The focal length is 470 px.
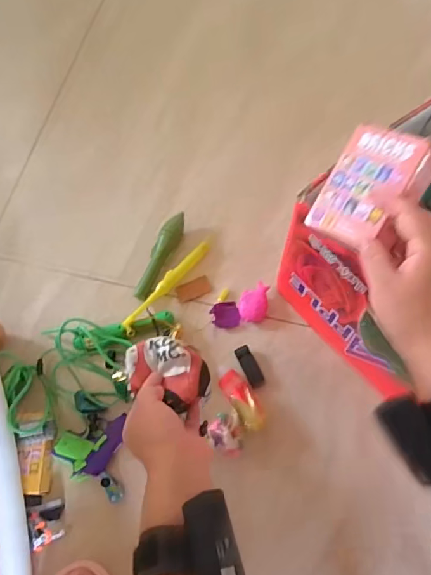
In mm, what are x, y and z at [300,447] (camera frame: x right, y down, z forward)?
(127, 241, 685)

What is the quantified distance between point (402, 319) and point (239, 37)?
2.890 feet

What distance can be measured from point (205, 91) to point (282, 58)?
201 millimetres

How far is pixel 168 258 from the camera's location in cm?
80.4

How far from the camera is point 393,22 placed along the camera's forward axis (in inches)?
42.75

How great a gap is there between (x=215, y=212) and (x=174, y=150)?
17.4 cm

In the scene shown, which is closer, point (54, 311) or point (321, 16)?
point (54, 311)

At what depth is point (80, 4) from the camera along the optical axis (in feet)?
3.591

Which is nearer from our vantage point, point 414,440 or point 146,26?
point 414,440

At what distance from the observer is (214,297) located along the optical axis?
2.586 ft

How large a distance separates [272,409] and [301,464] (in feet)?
0.299

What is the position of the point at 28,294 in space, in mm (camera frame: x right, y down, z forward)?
(-311, 13, 781)

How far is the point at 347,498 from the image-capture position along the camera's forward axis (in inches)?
25.59

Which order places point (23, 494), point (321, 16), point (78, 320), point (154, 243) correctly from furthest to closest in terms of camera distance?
point (321, 16)
point (154, 243)
point (78, 320)
point (23, 494)

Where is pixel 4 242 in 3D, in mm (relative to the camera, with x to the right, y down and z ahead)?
(-369, -77, 831)

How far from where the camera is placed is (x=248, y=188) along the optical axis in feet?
2.784

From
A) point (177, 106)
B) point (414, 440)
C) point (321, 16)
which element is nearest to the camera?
point (414, 440)

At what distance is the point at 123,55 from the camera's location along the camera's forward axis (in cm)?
102.1

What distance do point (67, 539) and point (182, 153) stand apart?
685 millimetres

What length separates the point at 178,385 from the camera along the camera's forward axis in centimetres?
51.8

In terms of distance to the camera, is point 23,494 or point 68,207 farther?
point 68,207

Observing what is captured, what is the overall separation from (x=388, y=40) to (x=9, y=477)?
1.129 meters

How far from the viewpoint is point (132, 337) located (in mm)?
729
